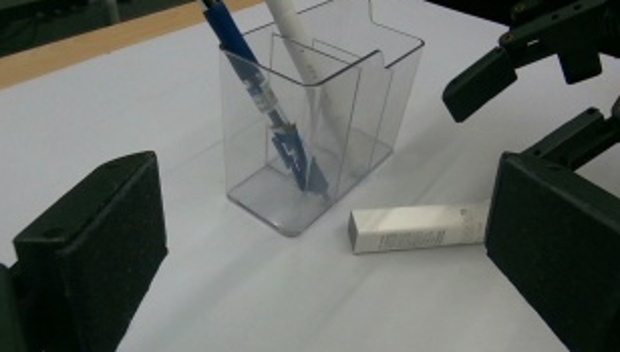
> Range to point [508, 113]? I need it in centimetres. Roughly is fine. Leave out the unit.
40
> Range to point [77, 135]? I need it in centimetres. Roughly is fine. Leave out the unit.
32
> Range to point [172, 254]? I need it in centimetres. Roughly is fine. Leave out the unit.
25
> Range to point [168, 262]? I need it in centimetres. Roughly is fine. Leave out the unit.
24
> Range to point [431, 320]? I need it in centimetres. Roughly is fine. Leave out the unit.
23
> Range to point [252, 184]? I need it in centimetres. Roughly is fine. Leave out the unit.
26
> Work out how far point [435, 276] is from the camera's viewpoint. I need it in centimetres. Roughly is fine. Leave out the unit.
25
